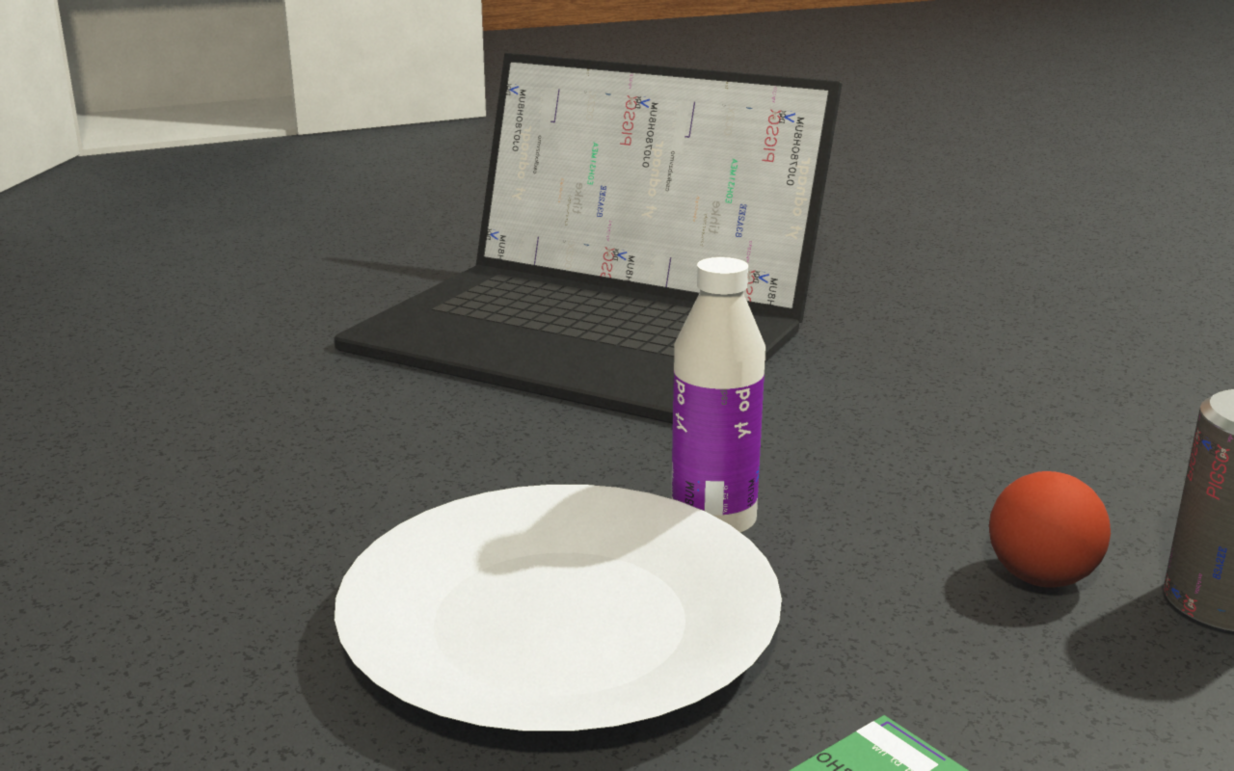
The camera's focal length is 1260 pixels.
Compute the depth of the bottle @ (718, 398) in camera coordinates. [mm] 749mm
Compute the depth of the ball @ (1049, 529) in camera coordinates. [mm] 697mm
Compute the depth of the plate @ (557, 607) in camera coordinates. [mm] 705mm
